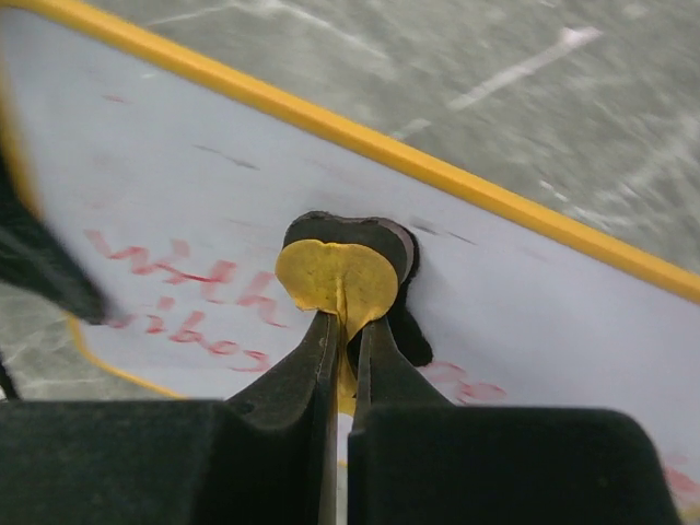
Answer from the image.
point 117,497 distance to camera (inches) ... 1.2
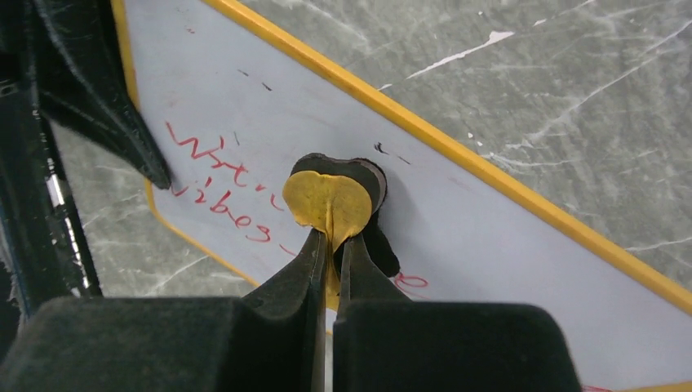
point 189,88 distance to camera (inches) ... 6.8
